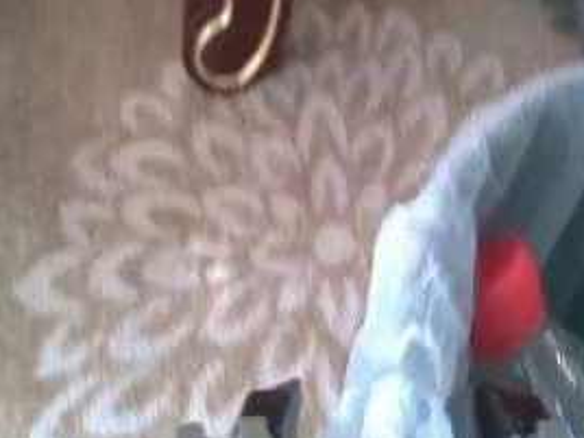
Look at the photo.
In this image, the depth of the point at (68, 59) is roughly 0.64 meters.
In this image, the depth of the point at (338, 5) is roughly 0.67 meters.
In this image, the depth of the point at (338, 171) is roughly 0.56 meters.
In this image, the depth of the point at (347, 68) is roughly 0.62 meters.
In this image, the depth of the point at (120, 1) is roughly 0.69 meters.
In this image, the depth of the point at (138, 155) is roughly 0.57 meters.
